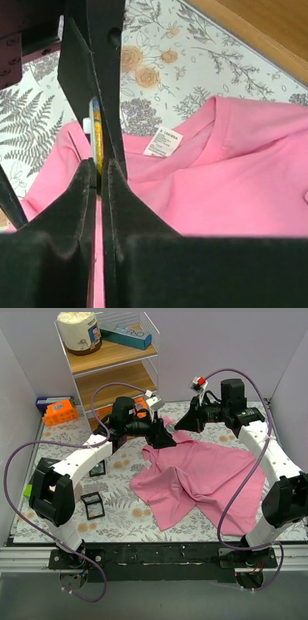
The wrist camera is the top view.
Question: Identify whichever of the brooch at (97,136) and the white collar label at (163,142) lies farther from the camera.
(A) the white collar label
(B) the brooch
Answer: A

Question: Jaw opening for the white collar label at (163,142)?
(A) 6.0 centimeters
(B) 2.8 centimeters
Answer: B

